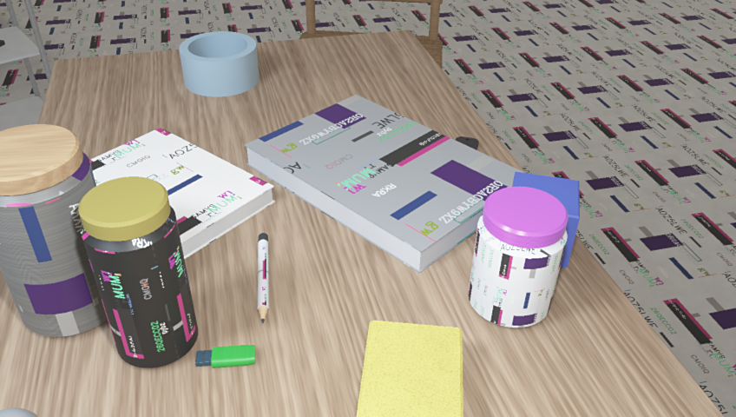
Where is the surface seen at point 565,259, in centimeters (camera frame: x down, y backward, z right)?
(4.5, -58.6, 17.4)

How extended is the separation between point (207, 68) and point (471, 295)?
47.0 cm

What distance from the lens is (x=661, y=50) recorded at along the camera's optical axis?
315.6cm

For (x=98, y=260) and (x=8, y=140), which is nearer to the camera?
(x=98, y=260)

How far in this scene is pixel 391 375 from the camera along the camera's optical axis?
452mm

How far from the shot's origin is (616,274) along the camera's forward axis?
1.876 meters

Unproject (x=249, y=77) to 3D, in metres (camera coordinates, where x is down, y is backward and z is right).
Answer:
(-0.169, -0.857, -0.153)

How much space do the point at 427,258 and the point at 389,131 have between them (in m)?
0.197

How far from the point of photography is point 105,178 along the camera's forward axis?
2.170 feet

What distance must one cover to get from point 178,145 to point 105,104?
17.8 centimetres

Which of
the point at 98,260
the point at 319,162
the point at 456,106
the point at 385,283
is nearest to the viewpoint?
the point at 98,260

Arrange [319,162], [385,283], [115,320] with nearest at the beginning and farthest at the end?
1. [115,320]
2. [385,283]
3. [319,162]

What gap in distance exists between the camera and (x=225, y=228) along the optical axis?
24.62 inches

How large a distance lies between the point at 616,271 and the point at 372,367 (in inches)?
62.66

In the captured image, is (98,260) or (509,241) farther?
(509,241)

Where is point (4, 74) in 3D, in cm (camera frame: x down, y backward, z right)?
(-57.5, -284.6, -155.6)

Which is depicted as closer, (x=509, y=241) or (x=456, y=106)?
(x=509, y=241)

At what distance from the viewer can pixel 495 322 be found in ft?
1.734

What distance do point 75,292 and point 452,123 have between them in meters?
0.473

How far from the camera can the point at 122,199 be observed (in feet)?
1.422

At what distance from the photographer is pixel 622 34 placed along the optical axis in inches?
130.54

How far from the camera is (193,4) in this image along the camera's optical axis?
3.561 m

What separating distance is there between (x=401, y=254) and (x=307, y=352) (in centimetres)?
13.3
